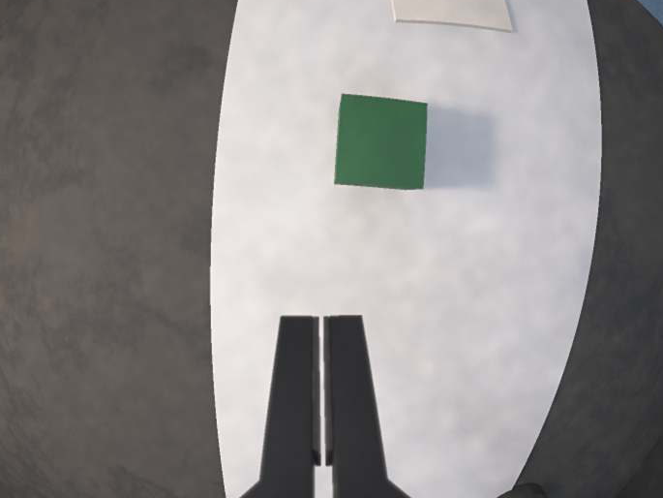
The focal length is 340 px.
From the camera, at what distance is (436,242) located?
0.212 m

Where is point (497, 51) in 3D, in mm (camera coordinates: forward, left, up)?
(191, -119, 140)

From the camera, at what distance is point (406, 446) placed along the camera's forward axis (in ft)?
0.781

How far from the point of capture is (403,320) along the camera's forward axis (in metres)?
0.220

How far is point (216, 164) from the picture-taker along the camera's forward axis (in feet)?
0.661

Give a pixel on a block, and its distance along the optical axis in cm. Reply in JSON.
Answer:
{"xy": [380, 142], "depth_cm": 16.3}

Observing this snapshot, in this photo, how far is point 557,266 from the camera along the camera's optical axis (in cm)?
21.7

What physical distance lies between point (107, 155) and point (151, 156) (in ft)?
0.129

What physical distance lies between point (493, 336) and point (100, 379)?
32.3cm

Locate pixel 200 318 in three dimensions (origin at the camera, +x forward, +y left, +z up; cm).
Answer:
(22.0, 9.1, -4.9)

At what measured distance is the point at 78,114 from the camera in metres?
0.194

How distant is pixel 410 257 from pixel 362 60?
13.1 cm

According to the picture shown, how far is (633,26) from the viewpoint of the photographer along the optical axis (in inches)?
7.24

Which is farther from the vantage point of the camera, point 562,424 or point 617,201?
point 562,424

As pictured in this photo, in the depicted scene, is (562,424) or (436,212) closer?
(436,212)

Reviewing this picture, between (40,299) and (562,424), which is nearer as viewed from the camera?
(40,299)

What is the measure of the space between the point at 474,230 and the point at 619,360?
231mm

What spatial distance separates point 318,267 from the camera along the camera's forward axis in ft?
0.699
